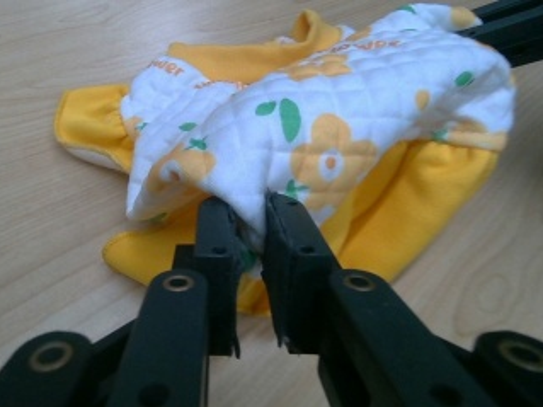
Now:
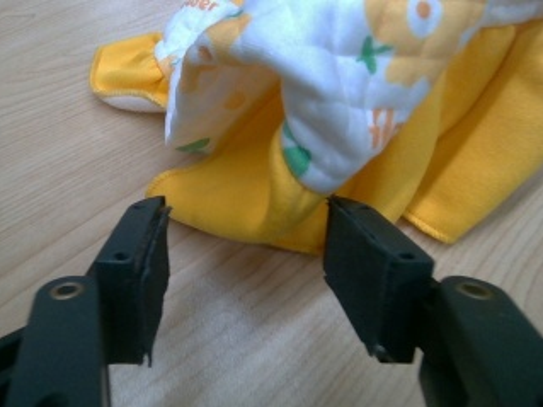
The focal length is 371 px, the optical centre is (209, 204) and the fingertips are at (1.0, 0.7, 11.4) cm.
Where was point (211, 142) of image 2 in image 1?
[167, 215]
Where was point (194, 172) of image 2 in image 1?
[149, 236]
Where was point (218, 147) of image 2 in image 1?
[171, 217]
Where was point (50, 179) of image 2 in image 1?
[7, 218]
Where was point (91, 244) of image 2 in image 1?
[45, 288]
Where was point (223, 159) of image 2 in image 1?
[174, 228]
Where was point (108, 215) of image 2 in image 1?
[63, 260]
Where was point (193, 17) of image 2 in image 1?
[159, 79]
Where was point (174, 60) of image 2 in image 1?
[139, 123]
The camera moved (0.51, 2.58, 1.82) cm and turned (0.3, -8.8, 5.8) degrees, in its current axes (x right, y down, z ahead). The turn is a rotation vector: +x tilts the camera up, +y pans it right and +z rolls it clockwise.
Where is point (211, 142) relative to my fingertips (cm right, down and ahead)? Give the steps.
In image 1: (167, 215)
Lens distortion: small
Without the rotation = (167, 215) rotated by (-0.3, 8.8, -5.8) degrees = (225, 218)
Shift in y = 218 − 142 = 76 px
Pixels from centre = 218 − 204 = 14 px
Depth = (focal length × move down − pixels from centre × move ahead) ÷ shift = (371 × 2.58 − 14 × 1.82) ÷ 76 = (957.18 − 25.48) ÷ 76 = 931.7 ÷ 76 = 12.3 cm
Right of the camera = (x − centre x) × depth ÷ focal length = (211 − 209) × 12.3 ÷ 371 = 0.1 cm
Down from the camera = (y − centre y) × depth ÷ focal length = (142 − 204) × 12.3 ÷ 371 = -2.1 cm
Offset = (right, down, depth) − fingertips = (0.1, -2.1, 12.3) − (1.0, 0.7, 11.4) = (-0.9, -2.8, 0.9) cm
Between the fingers? no
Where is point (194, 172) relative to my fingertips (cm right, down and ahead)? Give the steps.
In image 1: (149, 236)
Lens distortion: small
Without the rotation = (149, 236) rotated by (-0.3, 8.8, -5.8) degrees = (210, 241)
Shift in y = 241 − 172 = 69 px
Pixels from centre = 241 − 204 = 37 px
Depth = (focal length × move down − pixels from centre × move ahead) ÷ shift = (371 × 2.58 − 37 × 1.82) ÷ 69 = (957.18 − 67.34) ÷ 69 = 889.84 ÷ 69 = 12.9 cm
Right of the camera = (x − centre x) × depth ÷ focal length = (194 − 209) × 12.9 ÷ 371 = -0.5 cm
Down from the camera = (y − centre y) × depth ÷ focal length = (172 − 204) × 12.9 ÷ 371 = -1.1 cm
Offset = (right, down, depth) − fingertips = (-0.5, -1.1, 12.9) − (1.0, 0.7, 11.4) = (-1.5, -1.8, 1.5) cm
Between the fingers? no
